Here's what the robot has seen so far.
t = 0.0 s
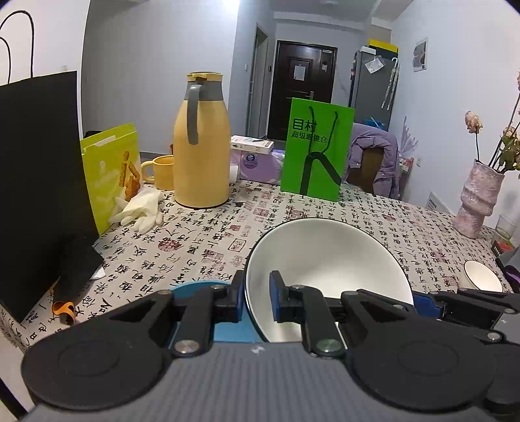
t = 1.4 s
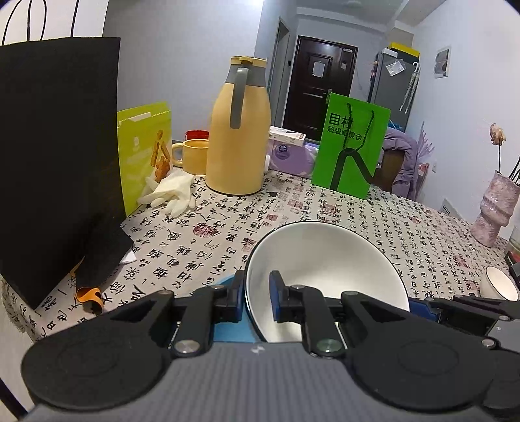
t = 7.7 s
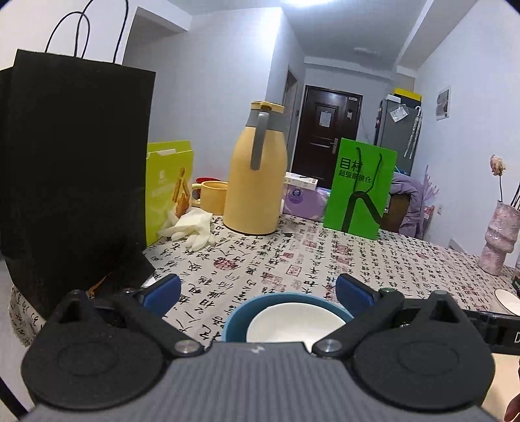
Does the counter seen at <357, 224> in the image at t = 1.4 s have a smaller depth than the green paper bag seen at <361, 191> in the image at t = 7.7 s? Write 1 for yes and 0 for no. 1
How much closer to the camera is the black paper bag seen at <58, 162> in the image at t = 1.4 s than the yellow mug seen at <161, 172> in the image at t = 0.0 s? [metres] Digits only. 0.401
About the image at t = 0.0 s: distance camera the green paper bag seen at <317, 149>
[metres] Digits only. 0.639
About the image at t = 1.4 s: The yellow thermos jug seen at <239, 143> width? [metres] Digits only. 0.134
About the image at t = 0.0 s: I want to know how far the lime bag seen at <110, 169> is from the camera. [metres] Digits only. 0.443
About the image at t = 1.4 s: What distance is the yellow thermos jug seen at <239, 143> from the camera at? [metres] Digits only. 0.502
